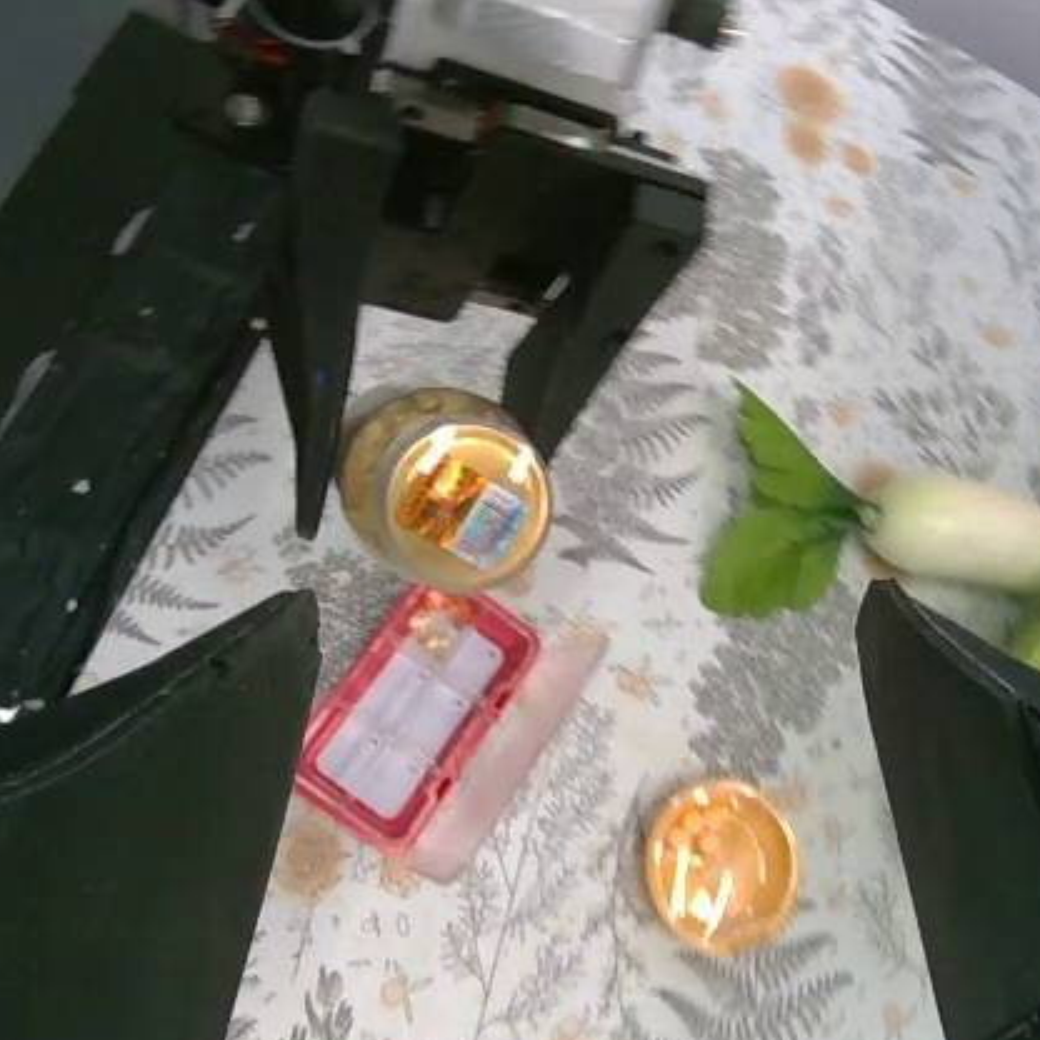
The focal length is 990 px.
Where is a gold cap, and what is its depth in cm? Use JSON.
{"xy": [723, 851], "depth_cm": 45.1}
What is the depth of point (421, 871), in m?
0.415
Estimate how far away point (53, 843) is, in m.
0.077
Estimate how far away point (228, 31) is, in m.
0.512
